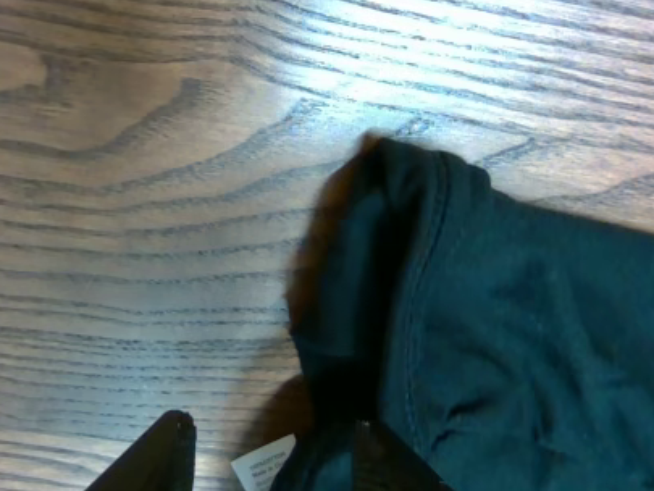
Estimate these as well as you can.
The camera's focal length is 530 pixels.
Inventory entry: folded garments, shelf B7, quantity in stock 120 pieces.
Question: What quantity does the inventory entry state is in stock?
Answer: The inventory entry states that 120 pieces are in stock.

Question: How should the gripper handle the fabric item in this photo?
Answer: It should pinch a raised fold of the fabric gently and lift it slowly, so that the material does not slip or snag.

Question: How far back from the lens is the surface at (407, 391) (cm)? No need to be exact.
Answer: ~16 cm

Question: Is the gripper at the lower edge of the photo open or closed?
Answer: It is open.

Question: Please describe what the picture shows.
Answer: The picture shows a dark teal fabric item with a stitched seam and a small white tag, lying on a wood-grain surface, with two black gripper fingers at the lower edge.

Question: For this image, determine the depth of the dark cloth at (535, 367). I need it in cm. No need to be exact.
Answer: ~17 cm

